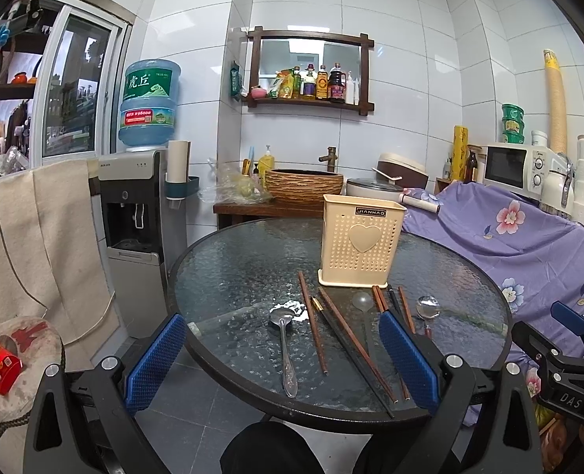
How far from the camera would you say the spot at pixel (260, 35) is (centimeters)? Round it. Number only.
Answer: 110
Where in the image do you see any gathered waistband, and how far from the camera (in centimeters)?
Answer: no gathered waistband in view
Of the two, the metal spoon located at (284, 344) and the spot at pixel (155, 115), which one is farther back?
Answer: spot at pixel (155, 115)
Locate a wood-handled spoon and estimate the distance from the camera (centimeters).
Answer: (427, 309), 33 centimetres
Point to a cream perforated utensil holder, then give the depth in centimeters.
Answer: (360, 243), 40 centimetres
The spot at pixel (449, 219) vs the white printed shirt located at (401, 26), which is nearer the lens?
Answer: not in this picture
